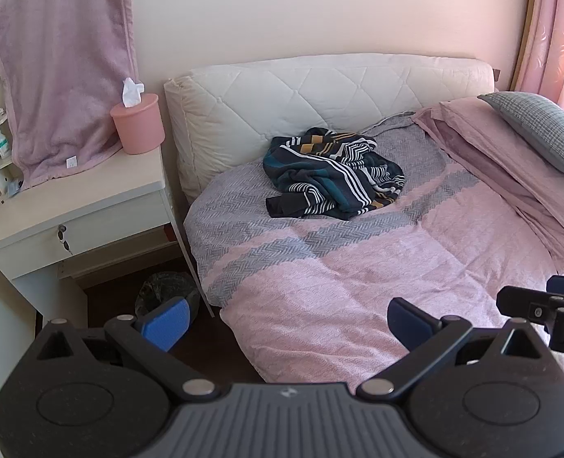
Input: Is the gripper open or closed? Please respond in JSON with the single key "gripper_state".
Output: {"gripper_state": "open"}
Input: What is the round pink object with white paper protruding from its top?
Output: A tissue holder
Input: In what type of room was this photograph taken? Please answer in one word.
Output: Bedroom
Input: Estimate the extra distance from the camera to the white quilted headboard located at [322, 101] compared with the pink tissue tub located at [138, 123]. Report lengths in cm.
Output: About 18.3 cm.
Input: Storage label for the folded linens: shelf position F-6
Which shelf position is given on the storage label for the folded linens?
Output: Shelf position F-6
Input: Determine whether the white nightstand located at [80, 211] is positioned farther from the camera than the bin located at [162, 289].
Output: no
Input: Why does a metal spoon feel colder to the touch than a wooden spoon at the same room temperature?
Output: Metal conducts heat away from the hand more quickly than wood does.
